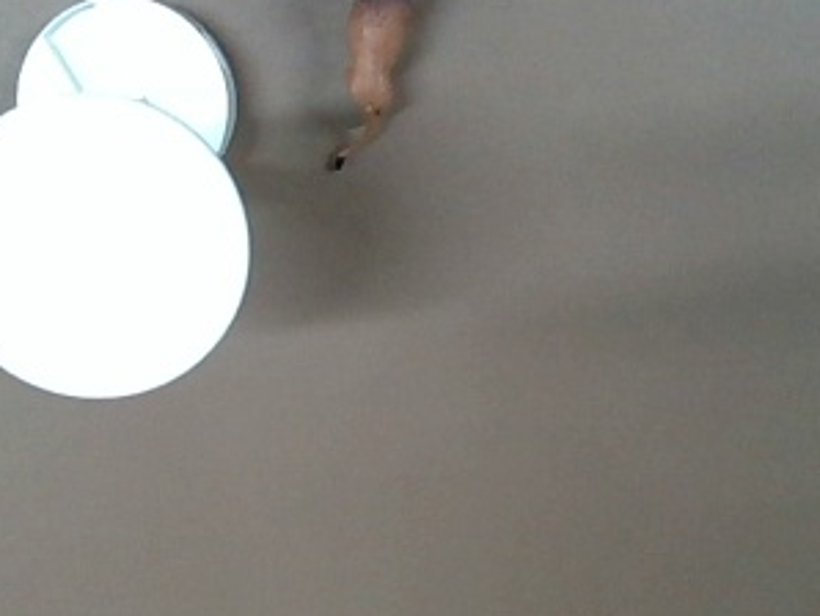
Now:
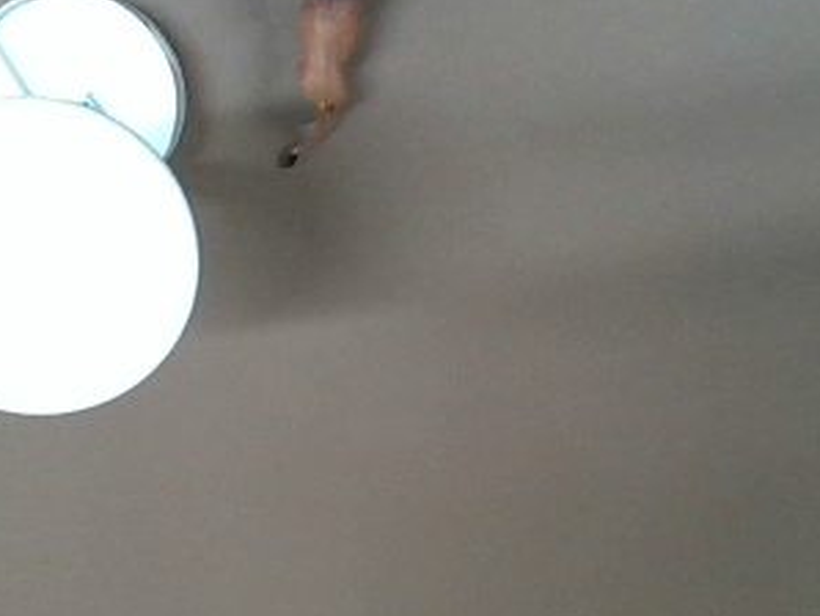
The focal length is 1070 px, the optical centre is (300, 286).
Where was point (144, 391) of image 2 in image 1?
[192, 386]
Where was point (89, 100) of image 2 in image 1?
[146, 99]
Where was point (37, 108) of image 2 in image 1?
[97, 103]
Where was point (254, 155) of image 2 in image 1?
[303, 157]
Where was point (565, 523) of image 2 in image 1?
[607, 525]
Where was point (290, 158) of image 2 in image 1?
[338, 161]
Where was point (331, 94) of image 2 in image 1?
[378, 98]
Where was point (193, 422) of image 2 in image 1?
[240, 419]
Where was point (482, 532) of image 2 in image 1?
[524, 532]
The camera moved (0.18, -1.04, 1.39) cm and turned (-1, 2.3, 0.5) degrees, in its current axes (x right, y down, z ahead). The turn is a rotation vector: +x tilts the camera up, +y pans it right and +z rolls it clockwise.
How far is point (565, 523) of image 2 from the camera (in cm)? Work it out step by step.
In image 1: (607, 525)
Lens distortion: small
Without the rotation = (607, 525) rotated by (1, -2.3, -0.5) degrees = (562, 501)
Disparity in y = 501 - 523 = -22 px
Pixels from centre = 501 - 286 = 215 px
Depth = (focal length × move down - pixels from centre × move ahead) / disparity = (1070 × (-1.04) - 215 × 1.39) / (-22) = (-1112.8 - 298.85) / (-22) = -1411.65 / (-22) = 64.2 cm
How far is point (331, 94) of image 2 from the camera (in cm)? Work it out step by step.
In image 1: (378, 98)
Lens distortion: small
Without the rotation = (378, 98) rotated by (1, -2.3, -0.5) degrees = (333, 79)
Disparity in y = 79 - 94 = -15 px
Pixels from centre = 79 - 286 = -207 px
Depth = (focal length × move down - pixels from centre × move ahead) / disparity = (1070 × (-1.04) - (-207) × 1.39) / (-15) = (-1112.8 - (-287.73)) / (-15) = -825.07 / (-15) = 55.0 cm
